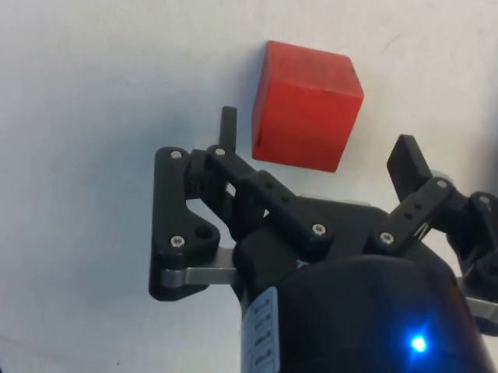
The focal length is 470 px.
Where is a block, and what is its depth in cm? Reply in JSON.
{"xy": [306, 105], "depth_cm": 24.6}
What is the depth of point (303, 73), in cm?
25.1
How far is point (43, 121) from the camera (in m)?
0.31
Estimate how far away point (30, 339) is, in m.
0.45
